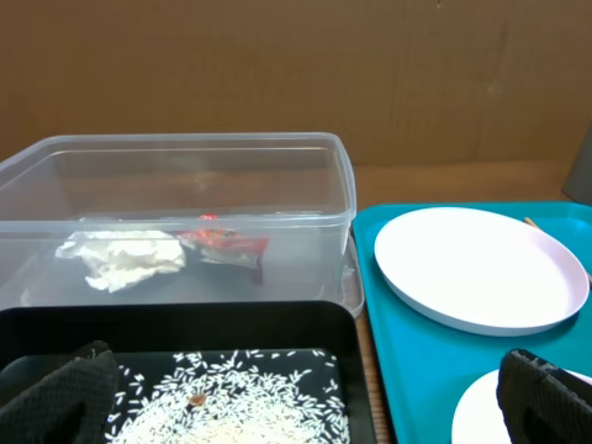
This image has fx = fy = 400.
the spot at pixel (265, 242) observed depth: 283 mm.
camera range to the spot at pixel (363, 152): 613 mm.
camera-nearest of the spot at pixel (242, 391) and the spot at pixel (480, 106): The spot at pixel (242, 391).
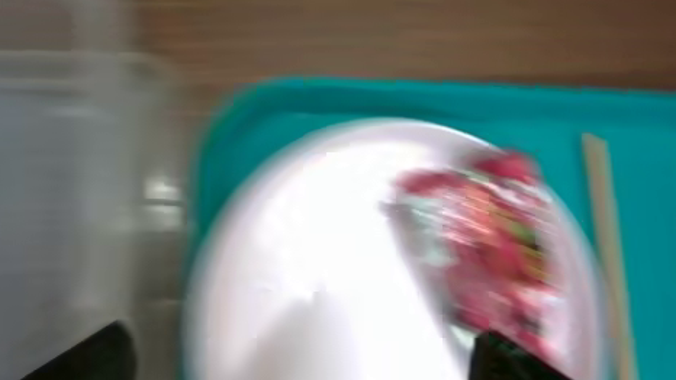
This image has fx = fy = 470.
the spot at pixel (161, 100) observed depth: 227 mm.
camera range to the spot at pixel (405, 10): 263 mm.
